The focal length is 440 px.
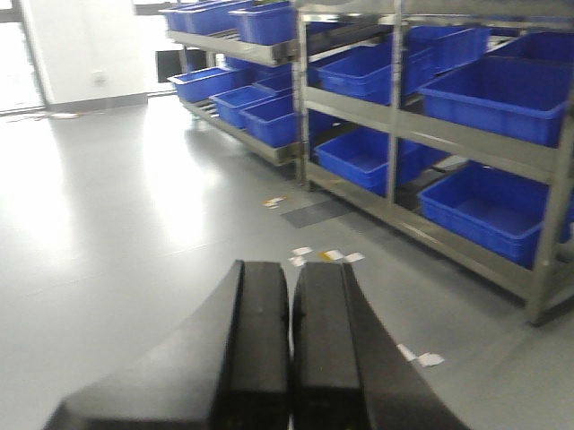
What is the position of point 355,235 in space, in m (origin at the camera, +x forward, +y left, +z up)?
(1.954, -0.351, -0.177)

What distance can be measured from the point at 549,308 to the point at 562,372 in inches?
9.96

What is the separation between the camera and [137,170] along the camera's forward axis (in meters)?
2.724

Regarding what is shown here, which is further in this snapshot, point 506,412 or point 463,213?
point 463,213

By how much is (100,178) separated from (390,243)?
5.660 feet

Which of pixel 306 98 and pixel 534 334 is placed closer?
pixel 534 334

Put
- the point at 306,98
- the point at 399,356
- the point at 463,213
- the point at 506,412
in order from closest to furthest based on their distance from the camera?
the point at 399,356, the point at 506,412, the point at 463,213, the point at 306,98

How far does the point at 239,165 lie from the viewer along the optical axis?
2.745 meters

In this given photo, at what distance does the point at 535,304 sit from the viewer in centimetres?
141.1

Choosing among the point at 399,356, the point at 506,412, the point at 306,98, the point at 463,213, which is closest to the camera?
the point at 399,356

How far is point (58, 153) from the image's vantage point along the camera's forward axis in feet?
9.976

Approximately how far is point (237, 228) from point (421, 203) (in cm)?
82.1

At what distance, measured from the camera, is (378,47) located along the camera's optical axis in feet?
6.978

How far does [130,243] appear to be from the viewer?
195.6cm

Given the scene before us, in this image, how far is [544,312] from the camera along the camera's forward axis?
56.86 inches

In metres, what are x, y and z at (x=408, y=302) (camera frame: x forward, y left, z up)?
(1.554, -0.464, -0.376)

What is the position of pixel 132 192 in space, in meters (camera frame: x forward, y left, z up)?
(2.448, 0.797, 0.018)

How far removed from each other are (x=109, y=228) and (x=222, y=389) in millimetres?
2159

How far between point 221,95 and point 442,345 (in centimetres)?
203.1

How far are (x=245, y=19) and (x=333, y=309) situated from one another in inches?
91.71

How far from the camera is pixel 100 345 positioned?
1.399 meters

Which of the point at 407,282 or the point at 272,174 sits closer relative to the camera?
the point at 407,282

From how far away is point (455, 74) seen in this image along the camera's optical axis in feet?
5.248
